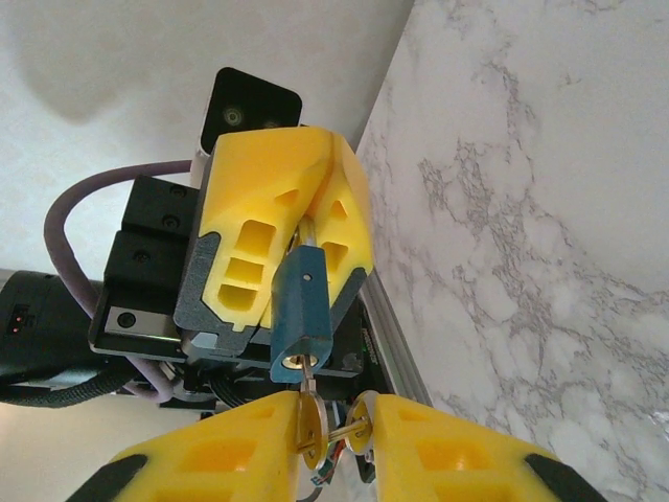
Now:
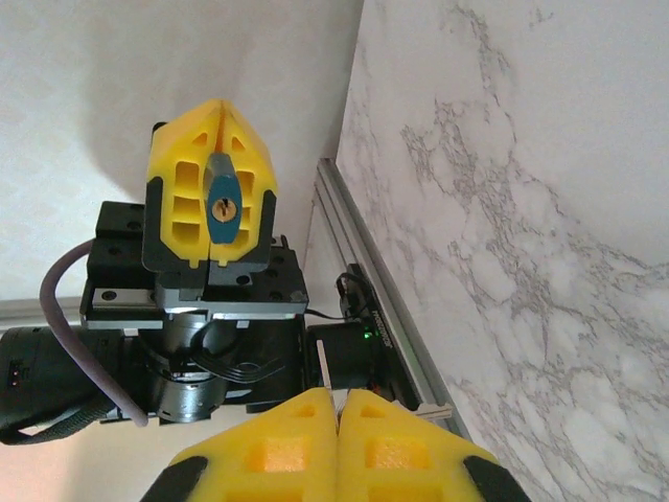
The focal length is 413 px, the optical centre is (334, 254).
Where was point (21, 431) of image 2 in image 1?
moved
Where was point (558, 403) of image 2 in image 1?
[547, 415]
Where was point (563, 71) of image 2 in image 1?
[585, 127]
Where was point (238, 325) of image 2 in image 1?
moved
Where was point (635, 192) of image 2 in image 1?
[639, 231]
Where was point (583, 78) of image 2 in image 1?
[603, 134]
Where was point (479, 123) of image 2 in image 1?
[499, 163]
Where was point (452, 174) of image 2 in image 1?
[466, 205]
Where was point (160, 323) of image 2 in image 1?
moved
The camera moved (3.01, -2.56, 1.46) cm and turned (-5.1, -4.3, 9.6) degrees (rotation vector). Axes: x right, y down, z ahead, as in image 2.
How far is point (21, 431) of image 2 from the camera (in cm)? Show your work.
Same point in image 1: it moved, so can't triangulate
Depth by eye: about 22.9 cm
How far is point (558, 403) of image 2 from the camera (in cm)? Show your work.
Same point in image 1: (547, 415)
Lens distortion: small
With the camera's turn undone = (547, 415) rotated by (5.1, 4.3, -9.6) degrees = (603, 340)
Parallax in y = 340 - 403 = -63 px
Pixels from centre = 340 - 254 = 86 px
Depth = (focal length * move down - pixels from centre * move ahead) / parallax = (413 * (-2.56) - 86 * 1.46) / (-63) = (-1057.28 - 125.56) / (-63) = -1182.84 / (-63) = 18.8 cm
